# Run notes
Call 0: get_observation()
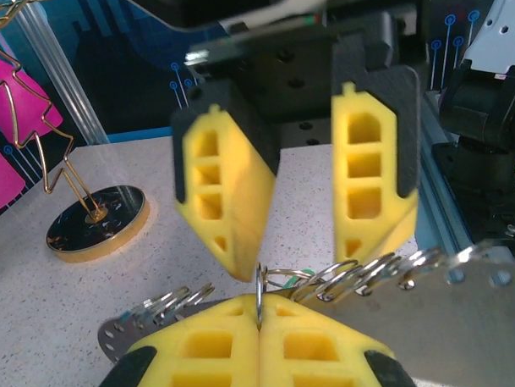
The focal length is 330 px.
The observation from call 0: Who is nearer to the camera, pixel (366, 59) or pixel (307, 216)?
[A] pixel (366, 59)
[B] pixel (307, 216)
[A] pixel (366, 59)

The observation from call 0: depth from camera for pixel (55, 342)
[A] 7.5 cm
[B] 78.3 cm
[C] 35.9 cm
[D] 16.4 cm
[C] 35.9 cm

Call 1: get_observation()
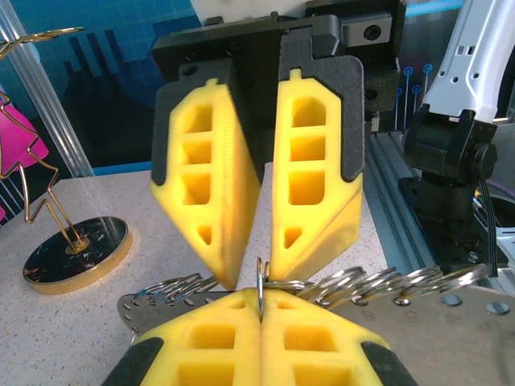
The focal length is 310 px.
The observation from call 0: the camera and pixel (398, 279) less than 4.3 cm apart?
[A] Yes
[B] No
[B] No

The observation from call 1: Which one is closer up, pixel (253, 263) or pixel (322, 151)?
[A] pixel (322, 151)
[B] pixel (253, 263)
[A] pixel (322, 151)

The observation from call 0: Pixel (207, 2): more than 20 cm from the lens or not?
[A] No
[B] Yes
[A] No

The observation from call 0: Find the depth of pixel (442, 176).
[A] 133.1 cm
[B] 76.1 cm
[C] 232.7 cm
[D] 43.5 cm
[D] 43.5 cm

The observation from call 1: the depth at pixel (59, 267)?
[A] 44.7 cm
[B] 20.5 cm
[A] 44.7 cm

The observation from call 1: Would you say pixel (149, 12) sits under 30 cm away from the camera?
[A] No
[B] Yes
[A] No

